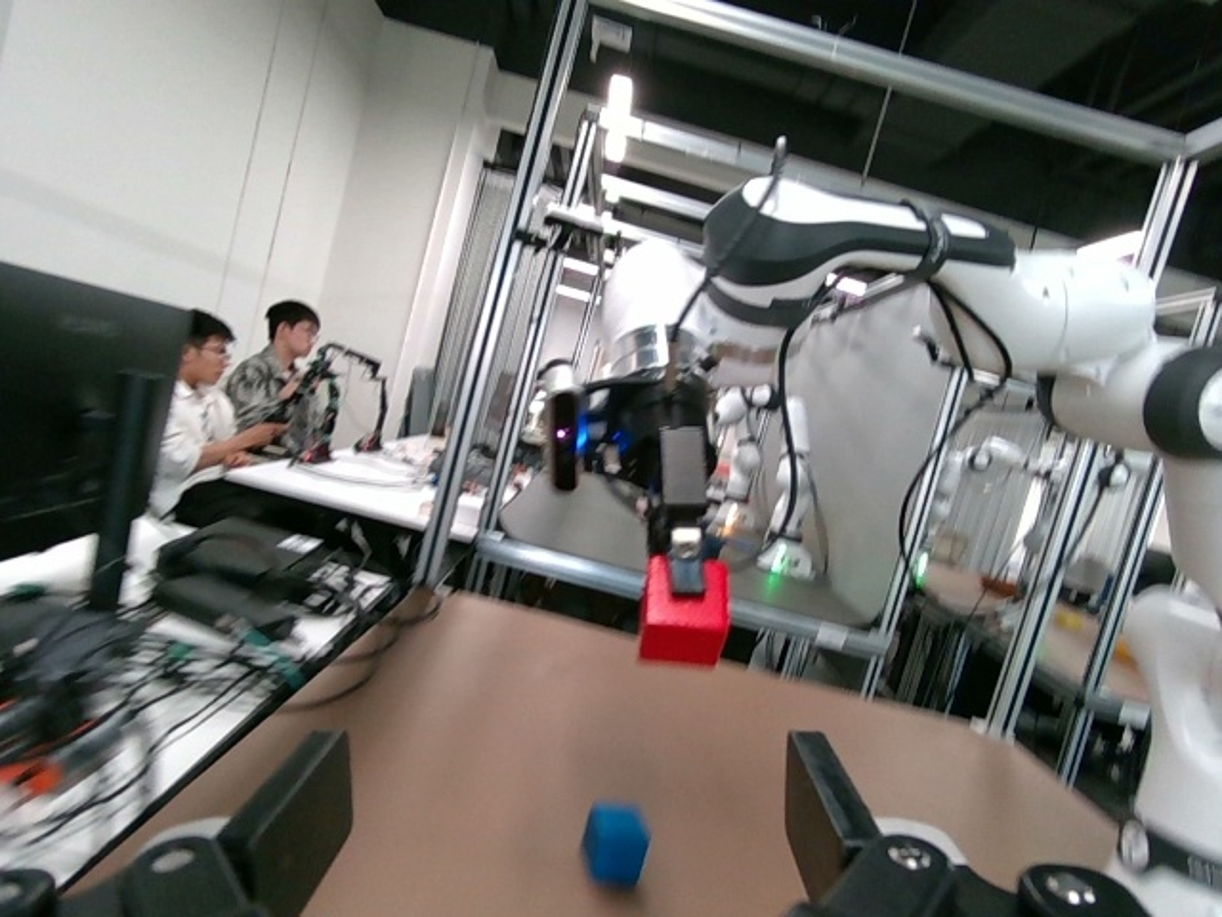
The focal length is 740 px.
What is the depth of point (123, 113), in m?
2.797
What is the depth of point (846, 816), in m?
0.116
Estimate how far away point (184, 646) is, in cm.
86.0
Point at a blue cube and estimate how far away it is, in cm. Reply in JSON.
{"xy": [615, 841], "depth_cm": 69.8}
